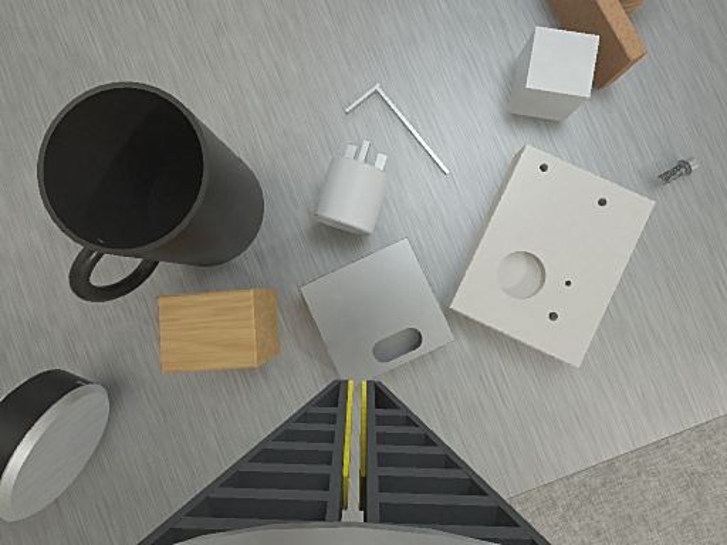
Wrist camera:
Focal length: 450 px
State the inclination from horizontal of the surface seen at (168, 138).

Around 90°

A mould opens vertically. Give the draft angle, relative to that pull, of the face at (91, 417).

Around 0°

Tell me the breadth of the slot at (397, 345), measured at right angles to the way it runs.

Around 1.5 centimeters

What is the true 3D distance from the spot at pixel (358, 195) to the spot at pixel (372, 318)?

Around 7.9 centimeters

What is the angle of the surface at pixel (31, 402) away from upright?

Around 38°

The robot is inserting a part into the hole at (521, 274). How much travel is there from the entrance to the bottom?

Around 0.9 centimeters

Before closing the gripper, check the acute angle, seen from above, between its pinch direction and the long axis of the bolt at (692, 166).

Around 31°

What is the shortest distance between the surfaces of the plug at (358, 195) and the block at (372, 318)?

Around 1.3 centimeters

